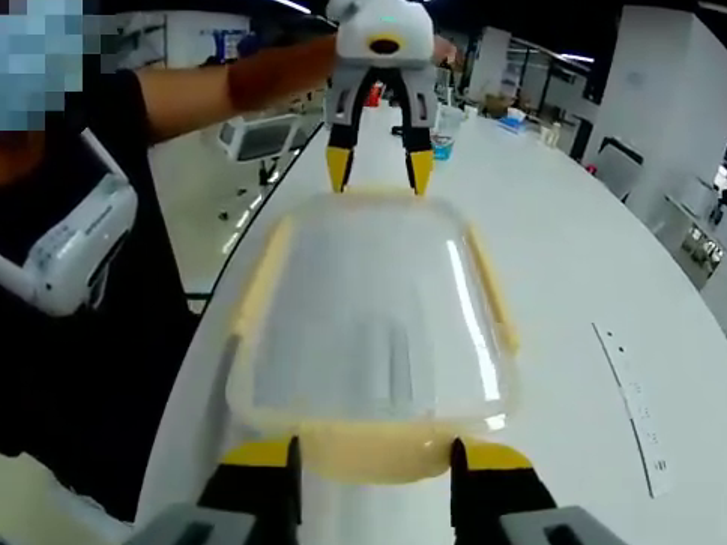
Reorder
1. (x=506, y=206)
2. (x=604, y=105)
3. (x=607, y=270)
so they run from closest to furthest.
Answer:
(x=607, y=270), (x=506, y=206), (x=604, y=105)

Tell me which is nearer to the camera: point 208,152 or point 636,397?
point 636,397

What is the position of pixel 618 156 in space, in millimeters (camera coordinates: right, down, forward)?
(1369, -680, 1230)

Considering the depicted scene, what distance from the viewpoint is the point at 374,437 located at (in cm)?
10.9

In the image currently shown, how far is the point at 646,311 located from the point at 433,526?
0.575 meters

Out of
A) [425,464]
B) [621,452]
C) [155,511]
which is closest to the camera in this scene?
[425,464]

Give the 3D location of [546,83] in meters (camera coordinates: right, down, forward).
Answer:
(3.451, -3.800, 4.596)

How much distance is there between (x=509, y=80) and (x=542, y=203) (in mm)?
6366

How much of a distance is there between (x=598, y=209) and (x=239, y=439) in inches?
42.21

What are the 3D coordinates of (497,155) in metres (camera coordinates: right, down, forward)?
(0.469, -0.426, 1.001)

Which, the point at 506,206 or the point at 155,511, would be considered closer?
the point at 155,511

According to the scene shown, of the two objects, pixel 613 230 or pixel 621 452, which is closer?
pixel 621 452

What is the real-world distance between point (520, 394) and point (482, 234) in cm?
32.5

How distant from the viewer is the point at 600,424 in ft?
0.881

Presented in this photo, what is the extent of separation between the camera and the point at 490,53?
15.998 feet

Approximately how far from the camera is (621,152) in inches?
47.73

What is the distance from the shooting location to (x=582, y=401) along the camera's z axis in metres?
0.294

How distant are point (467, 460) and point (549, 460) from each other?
0.845 feet

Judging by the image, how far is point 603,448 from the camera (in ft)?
0.801

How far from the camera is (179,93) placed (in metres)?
0.340

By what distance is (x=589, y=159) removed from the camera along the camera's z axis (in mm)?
2532

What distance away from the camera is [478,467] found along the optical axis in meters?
0.079

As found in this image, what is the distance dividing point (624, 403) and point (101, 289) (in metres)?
0.632
